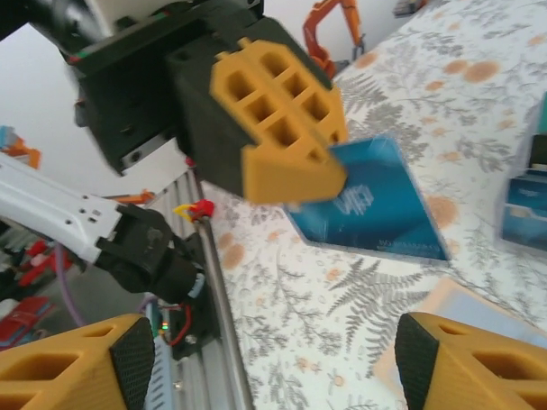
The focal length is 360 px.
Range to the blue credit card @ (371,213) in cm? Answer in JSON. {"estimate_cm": 13.7}
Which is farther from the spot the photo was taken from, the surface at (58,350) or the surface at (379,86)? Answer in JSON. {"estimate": "surface at (379,86)"}
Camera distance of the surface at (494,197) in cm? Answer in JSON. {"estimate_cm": 33.9}
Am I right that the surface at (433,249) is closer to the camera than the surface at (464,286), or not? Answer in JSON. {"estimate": true}
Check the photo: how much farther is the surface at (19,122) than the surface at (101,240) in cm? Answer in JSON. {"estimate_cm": 17.9}
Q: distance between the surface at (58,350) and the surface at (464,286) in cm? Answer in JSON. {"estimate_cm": 31.6}
